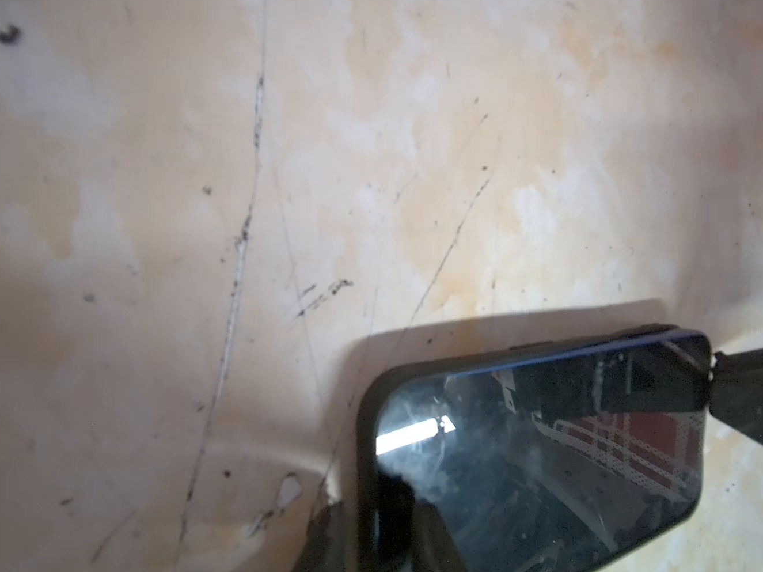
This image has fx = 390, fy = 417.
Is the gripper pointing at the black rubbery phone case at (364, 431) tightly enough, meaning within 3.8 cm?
Yes

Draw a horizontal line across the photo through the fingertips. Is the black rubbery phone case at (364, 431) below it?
No

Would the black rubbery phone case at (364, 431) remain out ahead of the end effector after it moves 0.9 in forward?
No

